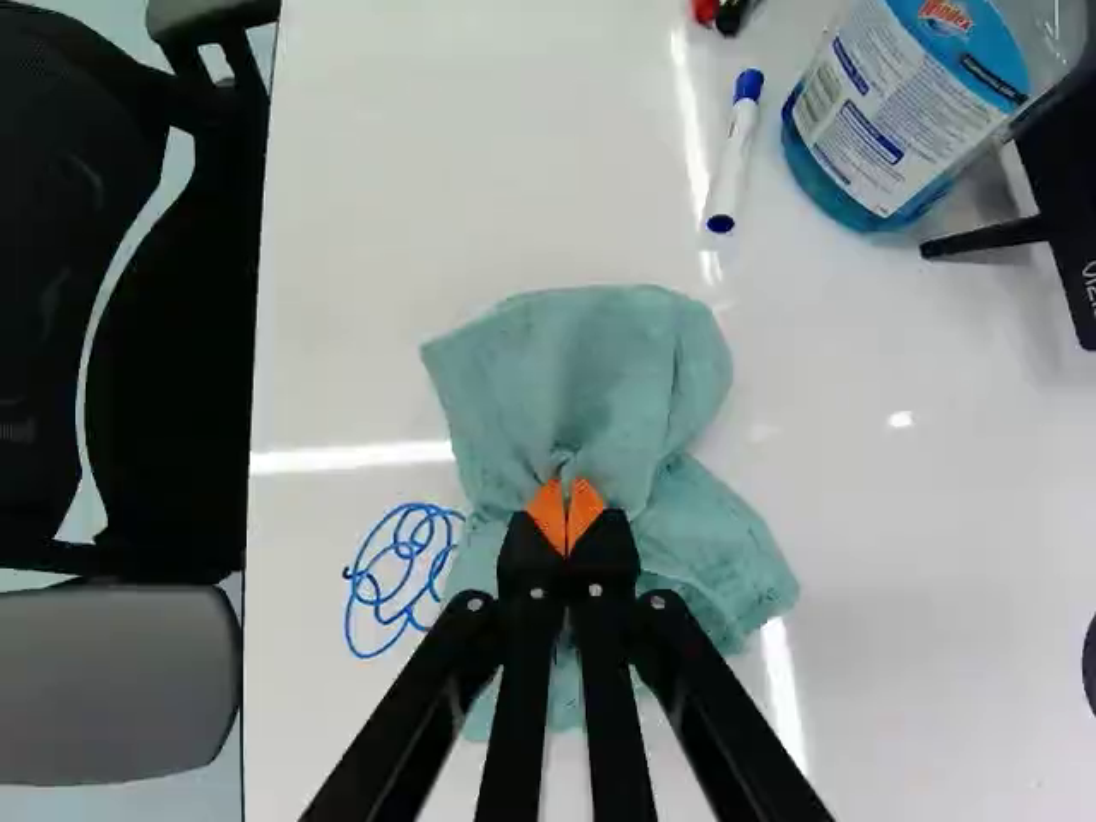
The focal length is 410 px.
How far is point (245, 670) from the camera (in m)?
0.212
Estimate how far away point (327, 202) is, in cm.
26.4
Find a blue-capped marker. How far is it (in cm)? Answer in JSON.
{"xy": [725, 196], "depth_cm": 25.3}
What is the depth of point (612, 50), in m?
0.290
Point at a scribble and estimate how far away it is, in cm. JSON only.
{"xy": [382, 574], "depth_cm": 22.1}
